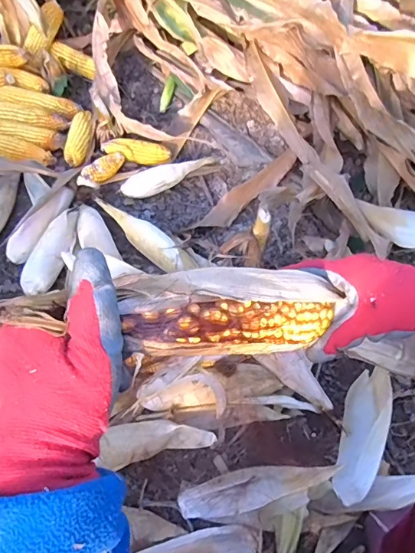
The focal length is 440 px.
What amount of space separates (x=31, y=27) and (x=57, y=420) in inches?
53.62

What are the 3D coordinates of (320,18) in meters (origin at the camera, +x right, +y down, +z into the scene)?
(0.247, -0.563, 0.958)

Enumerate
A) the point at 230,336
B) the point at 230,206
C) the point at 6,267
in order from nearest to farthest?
the point at 230,336 < the point at 6,267 < the point at 230,206

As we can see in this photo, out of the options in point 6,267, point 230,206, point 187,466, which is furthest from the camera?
point 230,206

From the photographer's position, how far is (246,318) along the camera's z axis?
307 millimetres

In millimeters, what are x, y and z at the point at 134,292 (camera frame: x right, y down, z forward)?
(-44, 9, 265)

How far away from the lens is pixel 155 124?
119.1cm

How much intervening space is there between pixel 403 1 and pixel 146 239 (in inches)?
41.13

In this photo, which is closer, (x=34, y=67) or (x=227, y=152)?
(x=227, y=152)

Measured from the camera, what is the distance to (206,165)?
3.535ft

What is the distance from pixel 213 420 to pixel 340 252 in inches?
15.27

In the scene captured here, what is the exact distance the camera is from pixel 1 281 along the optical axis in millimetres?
917

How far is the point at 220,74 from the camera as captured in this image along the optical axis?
1.188m

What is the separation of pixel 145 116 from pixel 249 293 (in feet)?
3.313

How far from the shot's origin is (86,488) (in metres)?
0.217

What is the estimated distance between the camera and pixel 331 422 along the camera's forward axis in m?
0.784

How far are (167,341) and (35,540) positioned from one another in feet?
0.389

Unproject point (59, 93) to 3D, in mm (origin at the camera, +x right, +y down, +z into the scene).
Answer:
(-404, -500, 1195)

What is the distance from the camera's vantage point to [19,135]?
1083 millimetres

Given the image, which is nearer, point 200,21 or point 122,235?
point 122,235

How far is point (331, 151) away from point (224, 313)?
769 millimetres

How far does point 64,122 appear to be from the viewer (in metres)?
1.139
